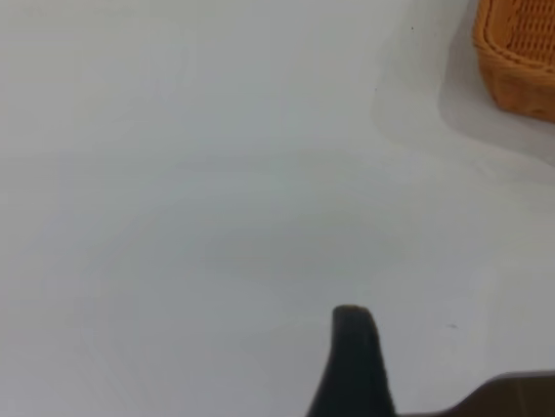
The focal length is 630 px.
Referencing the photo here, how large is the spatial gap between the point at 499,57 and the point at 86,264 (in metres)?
0.364

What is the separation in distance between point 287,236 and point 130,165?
0.512 feet

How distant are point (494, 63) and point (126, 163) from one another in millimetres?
317

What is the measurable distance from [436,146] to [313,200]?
0.394ft

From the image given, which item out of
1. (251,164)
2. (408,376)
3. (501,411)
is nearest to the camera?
(408,376)

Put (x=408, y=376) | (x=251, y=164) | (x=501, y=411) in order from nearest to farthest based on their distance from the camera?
(x=408, y=376) < (x=251, y=164) < (x=501, y=411)

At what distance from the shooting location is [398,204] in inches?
20.81

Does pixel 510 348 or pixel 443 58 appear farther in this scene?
pixel 443 58

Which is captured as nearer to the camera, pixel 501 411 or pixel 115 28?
pixel 115 28

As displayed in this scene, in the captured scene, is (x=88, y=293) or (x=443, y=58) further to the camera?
(x=443, y=58)

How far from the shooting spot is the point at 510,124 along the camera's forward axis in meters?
0.558

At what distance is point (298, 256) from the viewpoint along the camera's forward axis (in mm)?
512

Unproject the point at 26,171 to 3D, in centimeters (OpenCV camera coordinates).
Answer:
(-22.3, -3.3, 56.0)

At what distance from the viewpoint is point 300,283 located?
0.502 metres

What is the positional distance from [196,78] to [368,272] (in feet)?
0.816

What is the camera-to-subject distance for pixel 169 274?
0.511 m

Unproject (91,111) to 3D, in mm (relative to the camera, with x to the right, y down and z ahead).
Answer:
(-173, -91, 586)

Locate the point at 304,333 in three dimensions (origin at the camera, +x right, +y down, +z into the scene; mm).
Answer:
(21, 97, 485)

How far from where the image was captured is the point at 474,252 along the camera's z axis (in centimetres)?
50.7

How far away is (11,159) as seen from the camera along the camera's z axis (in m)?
0.566

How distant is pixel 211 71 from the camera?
1.967 ft

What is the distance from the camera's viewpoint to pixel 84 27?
0.631 meters

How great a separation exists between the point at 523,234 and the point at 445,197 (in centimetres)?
6.7
